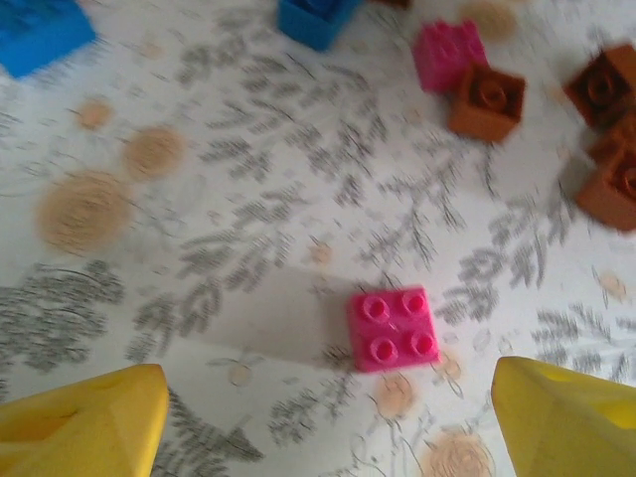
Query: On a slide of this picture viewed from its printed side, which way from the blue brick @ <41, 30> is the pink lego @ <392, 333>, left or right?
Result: right
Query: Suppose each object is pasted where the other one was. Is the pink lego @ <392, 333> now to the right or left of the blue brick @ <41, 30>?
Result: left
